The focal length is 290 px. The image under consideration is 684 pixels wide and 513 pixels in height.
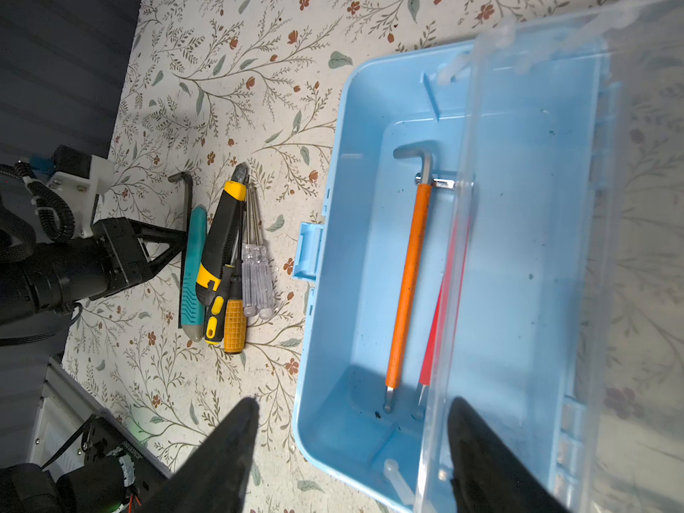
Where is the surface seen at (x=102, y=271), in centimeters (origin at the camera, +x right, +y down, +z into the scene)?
(-24.5, 1.4, 30.6)

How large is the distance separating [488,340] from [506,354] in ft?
0.047

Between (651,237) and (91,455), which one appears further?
(91,455)

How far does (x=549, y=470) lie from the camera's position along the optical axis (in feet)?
0.448

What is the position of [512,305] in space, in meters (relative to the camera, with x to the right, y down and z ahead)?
(0.125, 0.034, 0.206)

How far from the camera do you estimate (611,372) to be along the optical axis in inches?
7.04

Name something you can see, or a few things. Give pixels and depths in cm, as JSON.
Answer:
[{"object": "orange-sleeved hex key", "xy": [408, 275], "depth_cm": 23.2}, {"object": "light-blue box", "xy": [339, 266], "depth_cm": 22.6}]

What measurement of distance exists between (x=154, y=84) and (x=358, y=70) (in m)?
0.442

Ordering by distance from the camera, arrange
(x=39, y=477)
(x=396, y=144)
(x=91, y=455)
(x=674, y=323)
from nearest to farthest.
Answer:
1. (x=674, y=323)
2. (x=396, y=144)
3. (x=39, y=477)
4. (x=91, y=455)

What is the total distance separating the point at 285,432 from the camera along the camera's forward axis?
296mm

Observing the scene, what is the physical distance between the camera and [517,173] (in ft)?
0.695

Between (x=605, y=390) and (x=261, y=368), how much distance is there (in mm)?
293

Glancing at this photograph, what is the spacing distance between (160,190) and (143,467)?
35.2 cm

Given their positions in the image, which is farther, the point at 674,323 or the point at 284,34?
the point at 284,34

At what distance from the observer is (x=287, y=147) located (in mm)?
330

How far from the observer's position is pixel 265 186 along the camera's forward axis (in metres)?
0.341

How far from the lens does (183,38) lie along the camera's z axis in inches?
17.80

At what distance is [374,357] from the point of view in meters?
0.253
